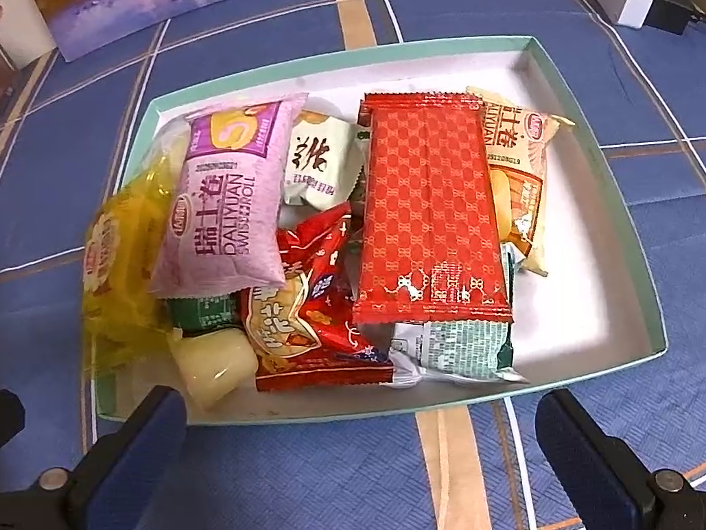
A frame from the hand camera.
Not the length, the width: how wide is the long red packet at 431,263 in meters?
0.053
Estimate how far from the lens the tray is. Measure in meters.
0.197
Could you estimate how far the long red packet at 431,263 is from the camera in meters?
0.160
